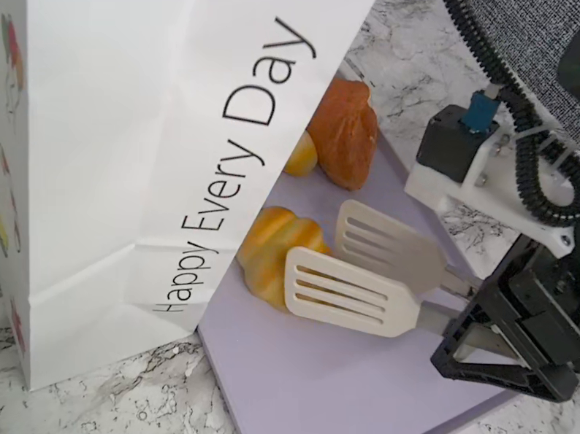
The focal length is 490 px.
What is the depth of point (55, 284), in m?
0.213
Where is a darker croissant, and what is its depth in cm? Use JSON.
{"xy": [342, 135], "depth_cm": 45.1}
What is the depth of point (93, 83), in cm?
13.8
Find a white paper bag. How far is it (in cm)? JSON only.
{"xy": [153, 80], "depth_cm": 15.1}
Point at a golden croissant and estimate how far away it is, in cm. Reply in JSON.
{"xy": [270, 256], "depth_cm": 34.7}
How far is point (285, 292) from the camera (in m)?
0.342
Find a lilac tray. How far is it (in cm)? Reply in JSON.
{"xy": [342, 421], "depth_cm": 34.5}
